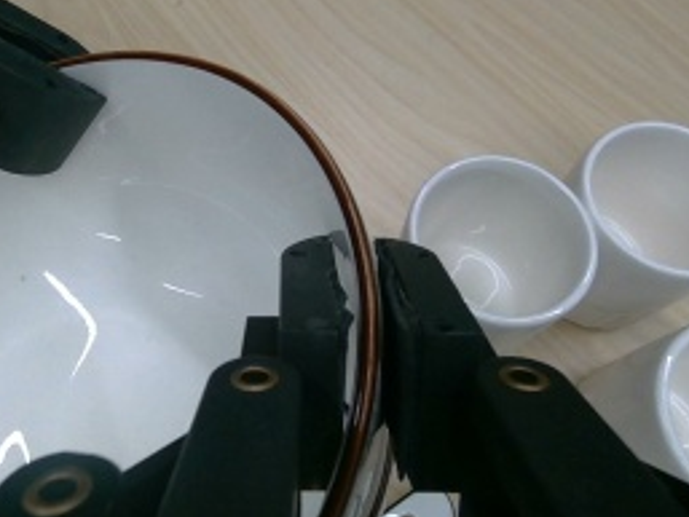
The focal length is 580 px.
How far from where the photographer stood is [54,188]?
117 millimetres

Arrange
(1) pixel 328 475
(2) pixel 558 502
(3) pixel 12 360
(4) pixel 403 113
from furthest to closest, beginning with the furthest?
1. (4) pixel 403 113
2. (3) pixel 12 360
3. (1) pixel 328 475
4. (2) pixel 558 502

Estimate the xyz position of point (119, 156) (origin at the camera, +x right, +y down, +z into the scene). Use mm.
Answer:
(-46, -21, 114)

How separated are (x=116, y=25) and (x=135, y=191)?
0.229 m

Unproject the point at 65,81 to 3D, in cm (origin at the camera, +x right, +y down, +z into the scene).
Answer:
(-4.9, -3.1, 9.7)

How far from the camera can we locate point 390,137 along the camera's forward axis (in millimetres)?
290

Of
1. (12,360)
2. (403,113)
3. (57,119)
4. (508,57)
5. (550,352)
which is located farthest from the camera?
(508,57)

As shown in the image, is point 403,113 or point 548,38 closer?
point 403,113

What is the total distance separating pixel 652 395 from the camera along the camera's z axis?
181 mm

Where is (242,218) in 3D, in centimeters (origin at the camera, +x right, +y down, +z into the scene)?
(-2.1, -0.8, 11.9)

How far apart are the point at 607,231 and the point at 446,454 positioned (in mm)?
149

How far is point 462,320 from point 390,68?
257 millimetres

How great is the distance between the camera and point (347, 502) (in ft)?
0.229

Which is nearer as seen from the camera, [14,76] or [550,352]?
[14,76]

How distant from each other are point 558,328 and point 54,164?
217mm

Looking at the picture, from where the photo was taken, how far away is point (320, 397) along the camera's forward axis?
7.2 cm

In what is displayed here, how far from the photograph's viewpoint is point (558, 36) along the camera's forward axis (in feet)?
1.071

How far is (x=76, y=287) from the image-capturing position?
0.431ft

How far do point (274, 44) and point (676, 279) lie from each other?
0.220 metres

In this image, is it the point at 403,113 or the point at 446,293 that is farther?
the point at 403,113

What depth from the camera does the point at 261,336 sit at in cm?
8.0

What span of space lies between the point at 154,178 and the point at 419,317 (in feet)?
0.230

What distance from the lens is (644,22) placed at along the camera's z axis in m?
0.336
